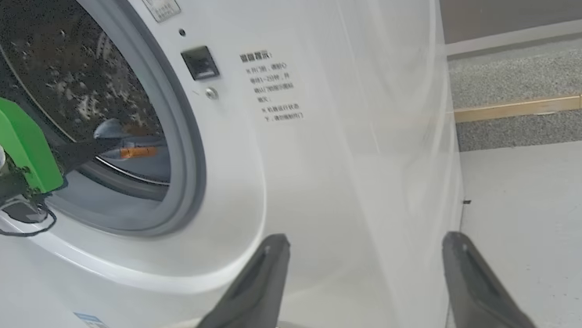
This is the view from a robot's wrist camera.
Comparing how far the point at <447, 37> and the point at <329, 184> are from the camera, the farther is the point at <447, 37>.
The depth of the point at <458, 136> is 0.90 m.
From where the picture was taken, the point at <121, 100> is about 0.53 m away.
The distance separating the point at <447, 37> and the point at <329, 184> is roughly 0.95 m.
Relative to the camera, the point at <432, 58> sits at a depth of 0.51 m.
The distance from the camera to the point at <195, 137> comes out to 0.35 m.
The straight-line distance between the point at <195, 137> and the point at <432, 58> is 0.34 m.
